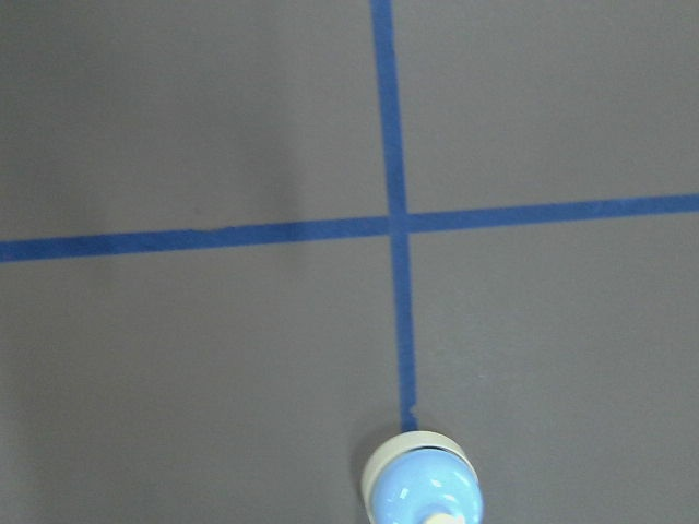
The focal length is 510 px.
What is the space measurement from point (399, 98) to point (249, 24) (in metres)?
0.076

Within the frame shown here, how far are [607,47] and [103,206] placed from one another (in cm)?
25.6

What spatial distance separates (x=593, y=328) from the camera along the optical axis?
11.16 inches

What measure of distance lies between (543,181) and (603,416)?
14.5 cm

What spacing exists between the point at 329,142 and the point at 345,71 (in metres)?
0.033

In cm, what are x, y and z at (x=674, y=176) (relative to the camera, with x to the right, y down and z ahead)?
(17.3, -4.7, 26.9)

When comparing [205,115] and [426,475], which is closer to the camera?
[205,115]

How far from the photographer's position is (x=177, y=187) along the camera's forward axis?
9.44 inches

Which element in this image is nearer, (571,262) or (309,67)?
(309,67)

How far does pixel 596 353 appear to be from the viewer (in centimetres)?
28.7

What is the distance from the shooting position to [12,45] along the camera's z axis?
0.218 metres

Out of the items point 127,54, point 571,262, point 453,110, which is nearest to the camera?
point 127,54

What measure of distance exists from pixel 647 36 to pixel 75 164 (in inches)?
11.10

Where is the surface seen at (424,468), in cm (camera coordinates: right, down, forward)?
(3.8, 10.4, 25.7)

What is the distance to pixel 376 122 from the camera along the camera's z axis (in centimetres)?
24.4

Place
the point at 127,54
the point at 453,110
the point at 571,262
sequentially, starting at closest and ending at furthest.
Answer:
1. the point at 127,54
2. the point at 453,110
3. the point at 571,262

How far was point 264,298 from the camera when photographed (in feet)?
0.844

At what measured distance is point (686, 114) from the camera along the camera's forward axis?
262 mm

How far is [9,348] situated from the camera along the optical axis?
0.246 metres

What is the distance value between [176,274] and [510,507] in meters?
0.235

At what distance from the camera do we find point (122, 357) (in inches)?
10.01

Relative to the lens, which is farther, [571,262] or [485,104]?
[571,262]

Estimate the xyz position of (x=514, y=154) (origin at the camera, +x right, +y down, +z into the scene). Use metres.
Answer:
(0.084, -0.055, 0.256)
